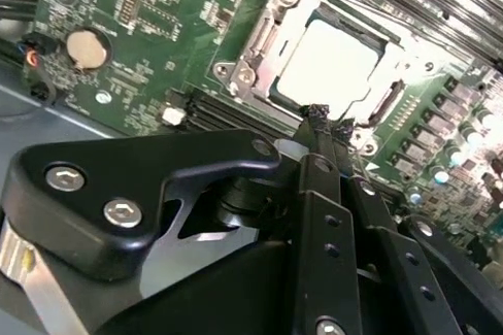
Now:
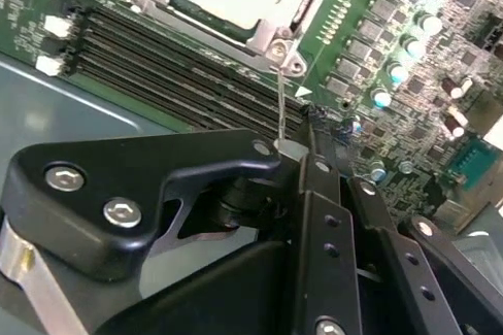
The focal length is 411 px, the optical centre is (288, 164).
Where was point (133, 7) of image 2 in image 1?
[235, 98]
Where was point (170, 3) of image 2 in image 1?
[269, 97]
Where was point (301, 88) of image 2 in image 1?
[370, 163]
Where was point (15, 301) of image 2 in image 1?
on the gripper
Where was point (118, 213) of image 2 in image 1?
on the gripper
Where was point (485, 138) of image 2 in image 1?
out of view
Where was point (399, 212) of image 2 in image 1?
hidden
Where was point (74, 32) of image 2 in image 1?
[185, 119]
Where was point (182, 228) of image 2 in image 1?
on the gripper
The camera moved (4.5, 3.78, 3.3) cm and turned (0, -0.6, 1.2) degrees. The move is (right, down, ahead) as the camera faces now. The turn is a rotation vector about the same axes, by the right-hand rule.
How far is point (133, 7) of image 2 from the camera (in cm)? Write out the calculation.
Match in image 1: (235, 98)
Lens distortion: small
Without the rotation = (235, 98) rotated by (0, 0.6, -1.2) degrees = (238, 99)
Disparity in x = 238 - 133 = 105 px
Pixels from centre = 238 - 288 = -50 px
Depth = (focal length * move right - pixels from centre * move ahead) / disparity = (411 * 4.5 - (-50) * 3.3) / 105 = (1849.5 - (-165)) / 105 = 2014.5 / 105 = 19.2 cm
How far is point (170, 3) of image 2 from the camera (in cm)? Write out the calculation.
Match in image 1: (269, 97)
Lens distortion: small
Without the rotation = (269, 97) rotated by (0, 0.6, -1.2) degrees = (272, 97)
Disparity in x = 272 - 170 = 102 px
Pixels from centre = 272 - 288 = -16 px
Depth = (focal length * move right - pixels from centre * move ahead) / disparity = (411 * 4.5 - (-16) * 3.3) / 102 = (1849.5 - (-52.8)) / 102 = 1902.3 / 102 = 18.6 cm
